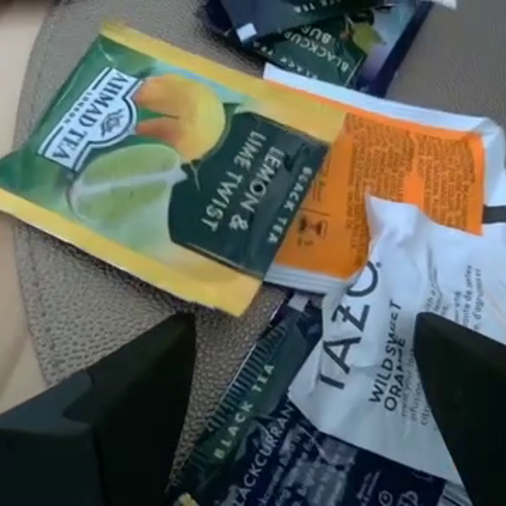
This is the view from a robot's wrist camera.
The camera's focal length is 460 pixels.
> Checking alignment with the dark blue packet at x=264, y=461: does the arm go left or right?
left
